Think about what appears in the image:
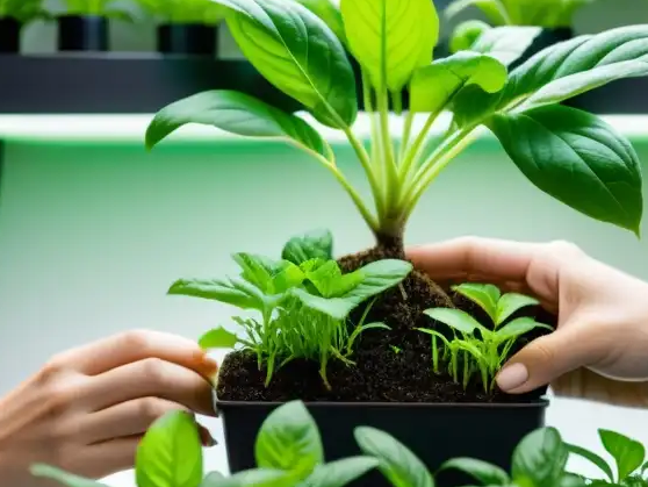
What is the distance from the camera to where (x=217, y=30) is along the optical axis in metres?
1.05

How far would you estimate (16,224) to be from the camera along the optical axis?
4.03ft

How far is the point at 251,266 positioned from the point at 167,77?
1.39ft

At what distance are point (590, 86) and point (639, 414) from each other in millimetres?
711

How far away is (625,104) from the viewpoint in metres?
0.97

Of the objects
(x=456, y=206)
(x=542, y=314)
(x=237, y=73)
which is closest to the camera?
(x=542, y=314)

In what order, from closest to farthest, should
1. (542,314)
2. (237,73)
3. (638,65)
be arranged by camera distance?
(638,65) → (542,314) → (237,73)

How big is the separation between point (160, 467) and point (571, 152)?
10.6 inches

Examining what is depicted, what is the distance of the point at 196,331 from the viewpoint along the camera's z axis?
4.03ft

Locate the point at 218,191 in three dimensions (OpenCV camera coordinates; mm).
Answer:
(-116, -58, 1213)

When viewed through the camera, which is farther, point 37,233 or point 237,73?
point 37,233

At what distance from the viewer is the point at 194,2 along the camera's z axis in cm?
102

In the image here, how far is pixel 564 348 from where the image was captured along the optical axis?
66 centimetres

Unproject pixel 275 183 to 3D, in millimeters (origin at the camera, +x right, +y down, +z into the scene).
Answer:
(-53, -67, 1210)

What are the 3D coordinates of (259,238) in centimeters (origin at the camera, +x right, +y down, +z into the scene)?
(-7, -1, 122)

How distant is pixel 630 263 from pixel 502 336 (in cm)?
64

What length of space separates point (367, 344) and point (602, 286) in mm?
217

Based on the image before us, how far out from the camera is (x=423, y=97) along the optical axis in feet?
2.04

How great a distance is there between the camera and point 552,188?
1.90 feet

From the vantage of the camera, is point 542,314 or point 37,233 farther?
point 37,233

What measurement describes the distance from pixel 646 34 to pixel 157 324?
0.75 meters

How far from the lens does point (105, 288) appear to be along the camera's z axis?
1.22 m

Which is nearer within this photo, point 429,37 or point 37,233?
point 429,37
